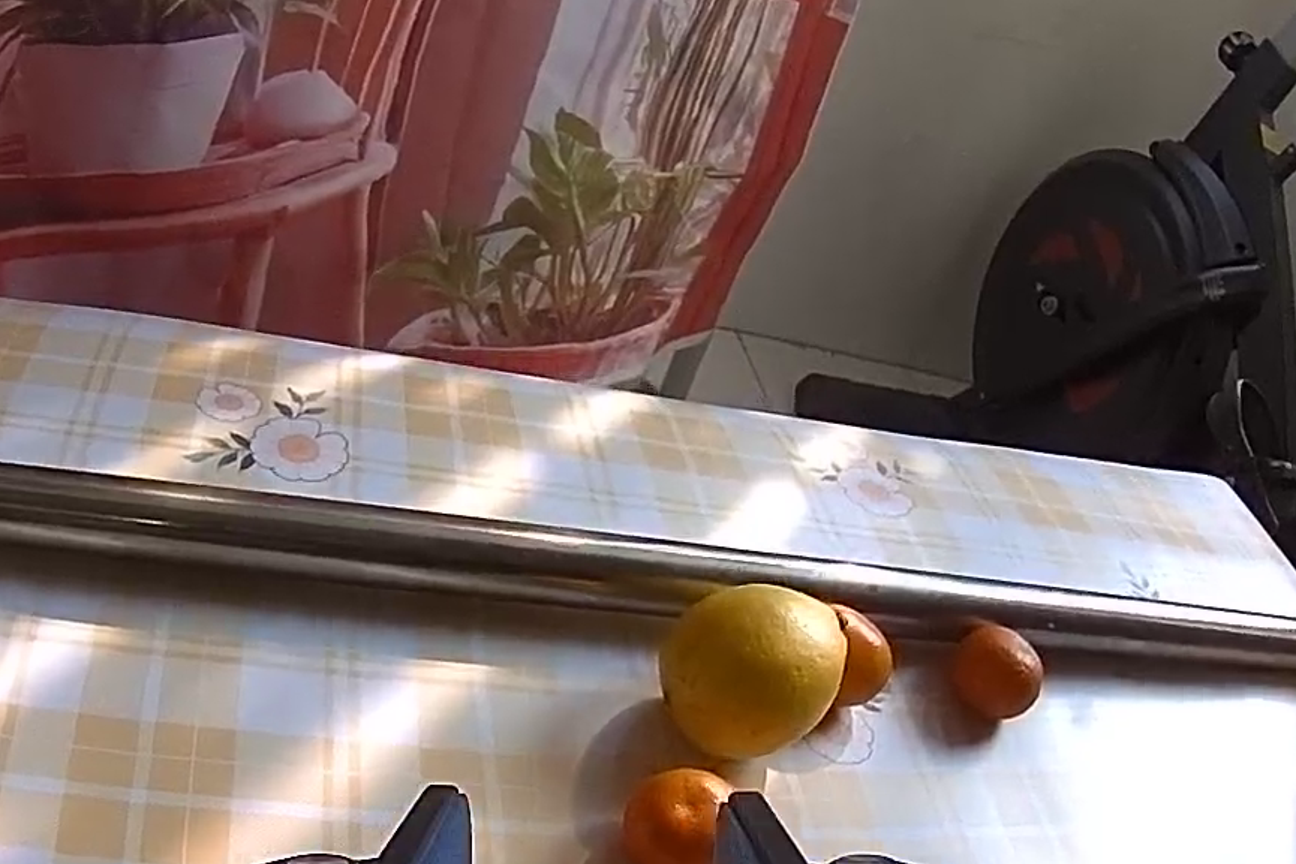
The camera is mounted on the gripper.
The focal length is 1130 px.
How far away does the long metal rod at (379, 545) sit from the point where this was shot?
A: 0.682 m
B: 1.276 m
C: 2.387 m
D: 0.364 m
D
Which one is closer up, the green-yellow fruit at (754, 661) or the brown fruit at (995, 668)?
A: the brown fruit
B: the green-yellow fruit
B
the green-yellow fruit at (754, 661) how wide
A: 0.028 m
B: 0.059 m
B
